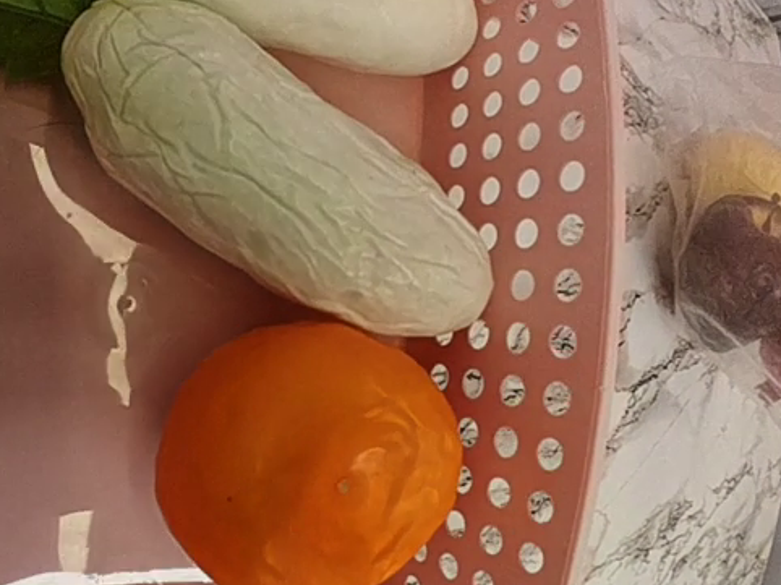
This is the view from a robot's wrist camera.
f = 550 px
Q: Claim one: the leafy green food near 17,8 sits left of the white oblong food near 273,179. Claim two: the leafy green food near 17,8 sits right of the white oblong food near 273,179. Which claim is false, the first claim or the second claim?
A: the second claim
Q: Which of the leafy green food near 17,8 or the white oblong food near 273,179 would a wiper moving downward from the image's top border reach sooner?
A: the leafy green food
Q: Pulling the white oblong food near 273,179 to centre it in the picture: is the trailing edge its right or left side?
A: left
